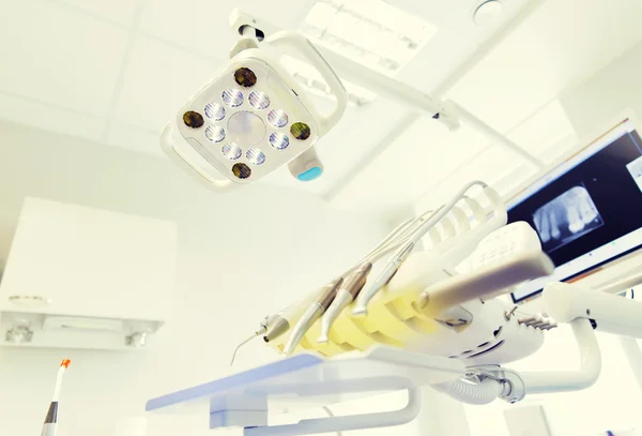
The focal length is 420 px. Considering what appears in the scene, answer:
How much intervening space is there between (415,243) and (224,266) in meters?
1.70

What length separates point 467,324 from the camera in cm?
54

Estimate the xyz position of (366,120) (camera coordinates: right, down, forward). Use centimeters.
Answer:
(23, -50, 215)

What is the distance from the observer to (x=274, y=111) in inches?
28.9

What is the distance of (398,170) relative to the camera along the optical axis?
251 centimetres

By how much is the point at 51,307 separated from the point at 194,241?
800mm

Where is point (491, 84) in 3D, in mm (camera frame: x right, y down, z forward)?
(780, -611, 1927)

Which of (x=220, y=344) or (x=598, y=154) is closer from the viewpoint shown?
(x=598, y=154)

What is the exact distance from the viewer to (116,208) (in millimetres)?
2062

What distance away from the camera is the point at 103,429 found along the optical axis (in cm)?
165

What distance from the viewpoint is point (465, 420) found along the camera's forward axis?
2258 mm

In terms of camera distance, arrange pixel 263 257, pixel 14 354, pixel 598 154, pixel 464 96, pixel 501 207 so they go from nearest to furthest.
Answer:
pixel 501 207 → pixel 598 154 → pixel 14 354 → pixel 464 96 → pixel 263 257

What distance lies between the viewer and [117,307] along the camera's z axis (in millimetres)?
1566

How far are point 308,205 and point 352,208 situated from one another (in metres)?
0.34

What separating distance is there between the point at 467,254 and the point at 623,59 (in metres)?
1.65

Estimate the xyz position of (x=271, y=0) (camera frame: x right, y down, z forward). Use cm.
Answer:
(-18, -80, 155)

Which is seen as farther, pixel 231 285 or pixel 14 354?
pixel 231 285

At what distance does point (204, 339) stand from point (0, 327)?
79 cm

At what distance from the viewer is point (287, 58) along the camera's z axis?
5.83 ft

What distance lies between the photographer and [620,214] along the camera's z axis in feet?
4.16

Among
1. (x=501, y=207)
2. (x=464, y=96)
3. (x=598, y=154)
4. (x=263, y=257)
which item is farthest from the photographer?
(x=263, y=257)

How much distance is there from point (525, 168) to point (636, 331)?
69.1 inches

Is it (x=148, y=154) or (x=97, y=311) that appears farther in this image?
(x=148, y=154)
